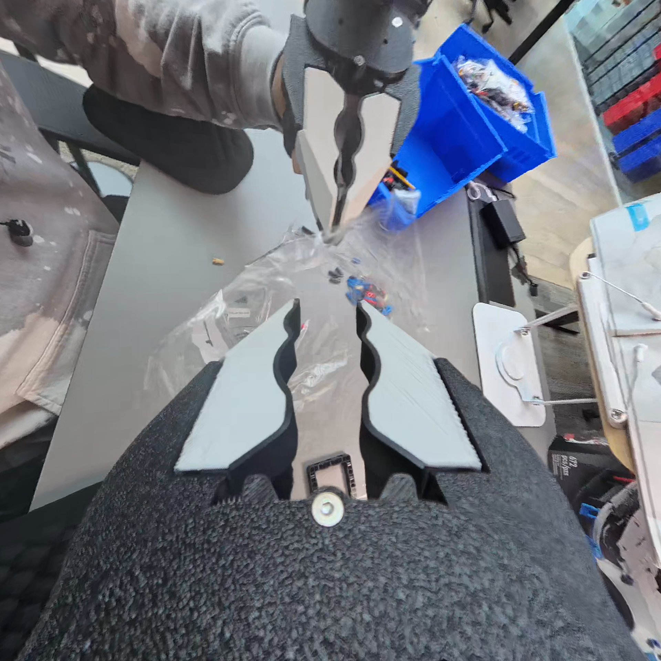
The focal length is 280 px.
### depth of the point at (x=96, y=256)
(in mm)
Its depth is about 311 mm.

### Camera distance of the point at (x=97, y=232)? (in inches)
I'd say 12.5 in.

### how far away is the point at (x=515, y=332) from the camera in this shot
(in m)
It's 0.553 m away.

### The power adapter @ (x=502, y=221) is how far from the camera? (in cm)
60.3 cm from the camera.

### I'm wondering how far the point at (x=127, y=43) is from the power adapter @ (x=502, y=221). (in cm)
They're about 66.2 cm apart.

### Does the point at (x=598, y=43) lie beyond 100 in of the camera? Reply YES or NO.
YES

